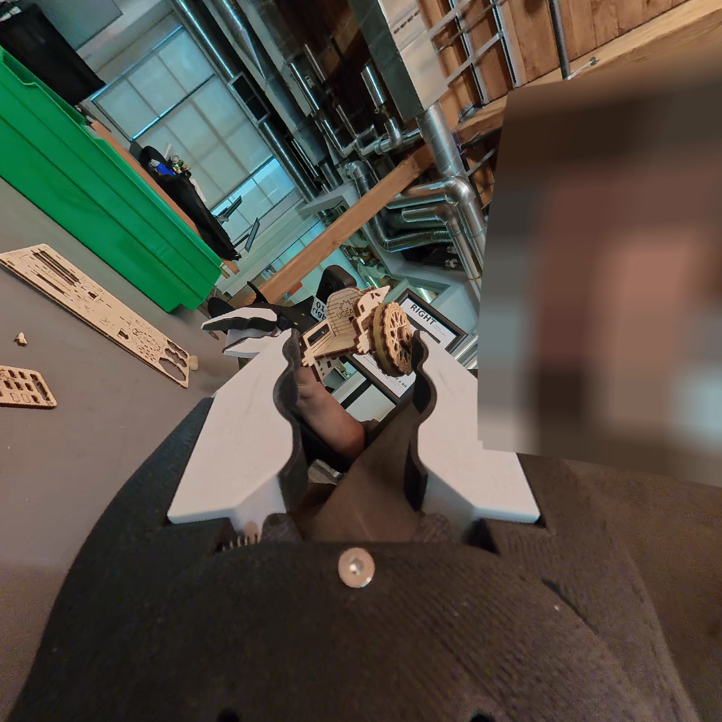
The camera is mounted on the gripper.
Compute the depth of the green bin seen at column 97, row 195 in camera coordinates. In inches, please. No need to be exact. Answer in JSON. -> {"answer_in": 14}
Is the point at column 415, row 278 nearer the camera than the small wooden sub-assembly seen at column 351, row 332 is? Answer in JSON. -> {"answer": false}
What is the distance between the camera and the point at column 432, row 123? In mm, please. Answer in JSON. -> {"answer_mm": 2385}
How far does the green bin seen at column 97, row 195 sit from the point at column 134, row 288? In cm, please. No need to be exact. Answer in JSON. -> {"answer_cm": 11}
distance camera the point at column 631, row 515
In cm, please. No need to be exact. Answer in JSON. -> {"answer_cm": 22}
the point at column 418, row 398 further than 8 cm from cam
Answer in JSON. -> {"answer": true}
